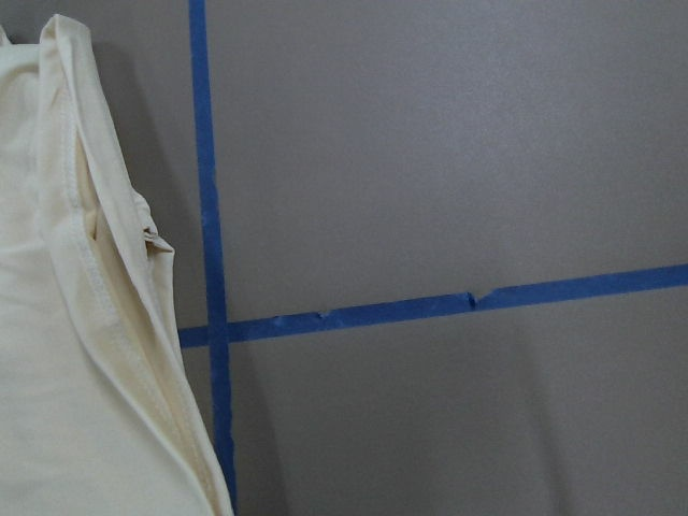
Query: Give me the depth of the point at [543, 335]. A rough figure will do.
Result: 24 cm, roughly.
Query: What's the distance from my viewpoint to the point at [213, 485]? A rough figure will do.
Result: 22 cm, roughly.
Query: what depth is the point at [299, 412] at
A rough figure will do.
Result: Depth: 24 cm.
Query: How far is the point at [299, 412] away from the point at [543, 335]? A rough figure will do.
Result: Around 12 cm.
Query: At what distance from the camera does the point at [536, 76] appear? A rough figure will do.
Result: The depth is 26 cm.
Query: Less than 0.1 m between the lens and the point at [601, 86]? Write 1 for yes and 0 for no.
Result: 0
